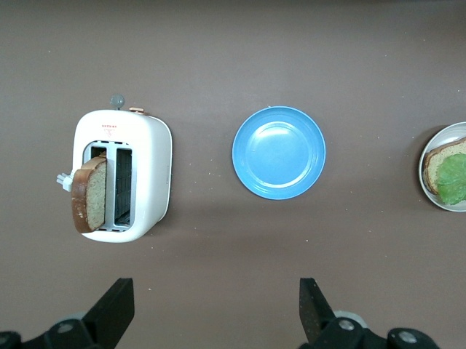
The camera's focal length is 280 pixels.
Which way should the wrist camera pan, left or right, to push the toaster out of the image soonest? Right.
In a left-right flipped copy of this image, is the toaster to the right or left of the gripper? Right.
